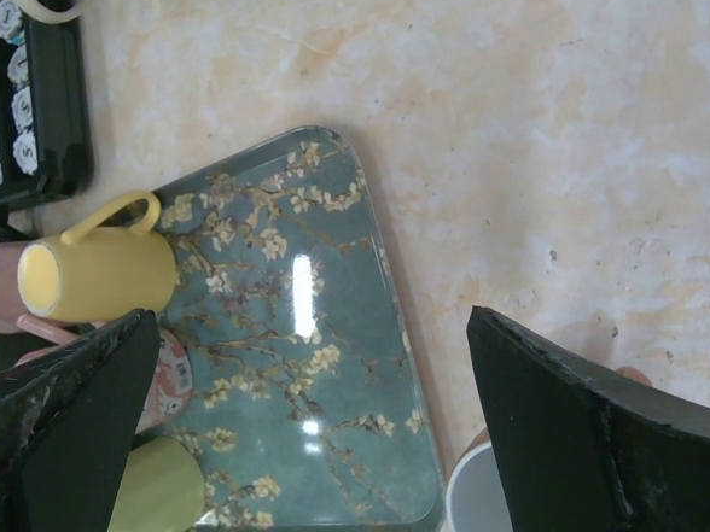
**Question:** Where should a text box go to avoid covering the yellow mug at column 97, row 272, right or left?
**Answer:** right

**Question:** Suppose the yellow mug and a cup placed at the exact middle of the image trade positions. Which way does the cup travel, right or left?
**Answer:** left

